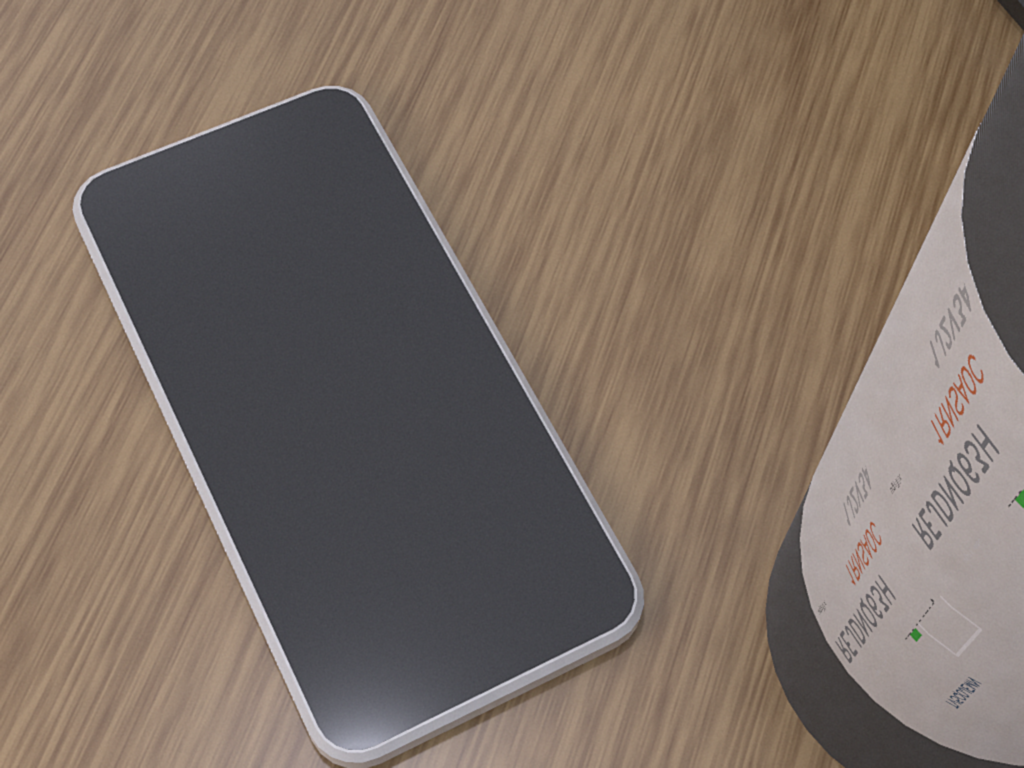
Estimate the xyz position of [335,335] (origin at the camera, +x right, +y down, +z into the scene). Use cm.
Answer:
(-3.8, -1.1, 35.2)

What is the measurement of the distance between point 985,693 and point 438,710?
10.8 centimetres

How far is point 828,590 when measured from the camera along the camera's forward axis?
281mm

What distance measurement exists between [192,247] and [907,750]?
185mm

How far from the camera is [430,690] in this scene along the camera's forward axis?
317 millimetres

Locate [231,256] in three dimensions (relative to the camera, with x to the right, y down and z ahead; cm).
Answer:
(-6.2, -2.8, 36.1)

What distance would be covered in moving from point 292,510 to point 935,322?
0.531 ft

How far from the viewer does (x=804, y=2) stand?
16.02 inches

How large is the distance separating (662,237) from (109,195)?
0.415 ft

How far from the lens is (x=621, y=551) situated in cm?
33.2

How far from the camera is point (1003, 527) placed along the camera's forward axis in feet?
0.703

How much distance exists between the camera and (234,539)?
1.084 ft

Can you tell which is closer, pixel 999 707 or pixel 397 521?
pixel 999 707

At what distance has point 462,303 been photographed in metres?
0.356

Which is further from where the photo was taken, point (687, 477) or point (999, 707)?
point (687, 477)

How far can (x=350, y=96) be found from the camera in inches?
14.99
